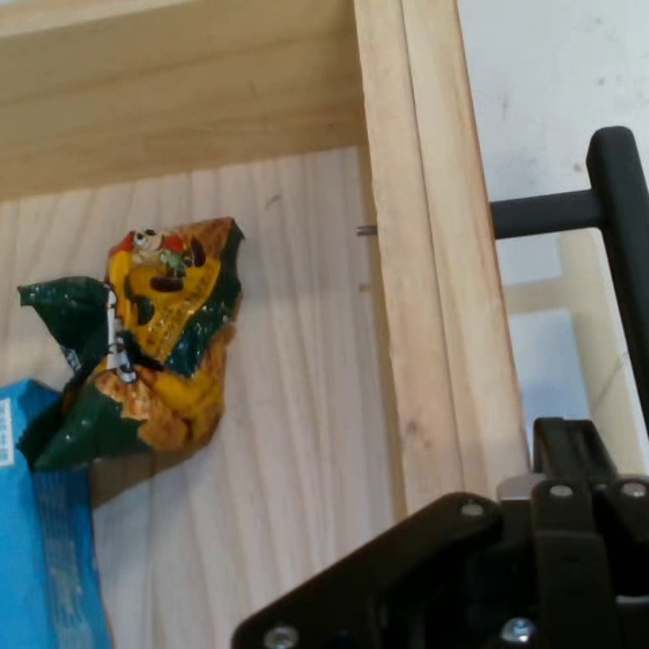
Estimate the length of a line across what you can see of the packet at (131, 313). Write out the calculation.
True span ≈ 7.4 cm
Edges: (131, 233), (131, 452)
Apparent span = 452 - 233 = 219 px
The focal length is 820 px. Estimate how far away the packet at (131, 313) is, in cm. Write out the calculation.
Distance = focal length × true span / apparent span = 820 × 7.4 / 219 = 27.7 cm
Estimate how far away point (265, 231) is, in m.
0.324
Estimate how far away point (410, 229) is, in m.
0.215
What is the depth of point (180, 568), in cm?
27.6
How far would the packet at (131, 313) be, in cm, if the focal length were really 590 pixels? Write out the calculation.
Distance = focal length × true span / apparent span = 590 × 7.4 / 219 = 19.9 cm
